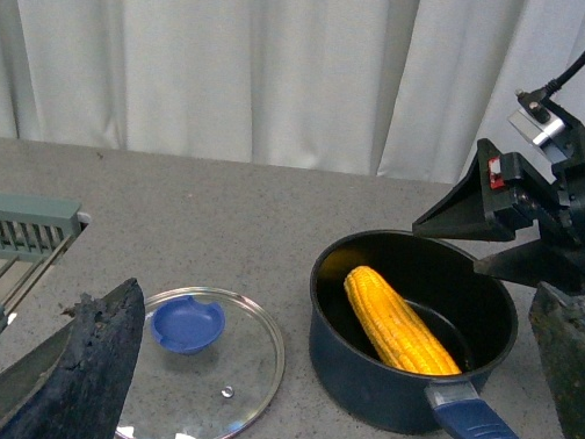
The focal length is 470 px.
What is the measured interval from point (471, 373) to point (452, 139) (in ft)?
1.45

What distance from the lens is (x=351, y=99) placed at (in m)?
0.65

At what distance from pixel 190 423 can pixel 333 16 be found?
19.37 inches

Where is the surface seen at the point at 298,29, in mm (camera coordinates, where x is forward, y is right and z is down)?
(615, 9, -254)

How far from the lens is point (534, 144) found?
0.932ft

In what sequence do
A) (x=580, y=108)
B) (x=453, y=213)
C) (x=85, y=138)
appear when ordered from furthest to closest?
(x=85, y=138)
(x=580, y=108)
(x=453, y=213)

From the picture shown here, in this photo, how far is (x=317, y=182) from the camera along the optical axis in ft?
2.27

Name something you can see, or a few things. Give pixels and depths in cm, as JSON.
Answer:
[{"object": "pot", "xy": [373, 383], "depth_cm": 34.1}]

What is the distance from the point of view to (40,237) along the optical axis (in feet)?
2.02

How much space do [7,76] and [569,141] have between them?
2.530 ft

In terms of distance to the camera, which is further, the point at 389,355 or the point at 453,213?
the point at 389,355

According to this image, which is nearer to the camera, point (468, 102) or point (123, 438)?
point (123, 438)

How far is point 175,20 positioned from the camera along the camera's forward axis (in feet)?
2.03

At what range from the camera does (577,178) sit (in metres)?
0.28

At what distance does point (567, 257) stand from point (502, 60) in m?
0.42

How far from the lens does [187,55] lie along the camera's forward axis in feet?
2.11

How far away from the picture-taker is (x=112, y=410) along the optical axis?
0.09 meters

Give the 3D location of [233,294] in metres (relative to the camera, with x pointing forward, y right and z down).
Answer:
(0.486, -0.061, 0.078)
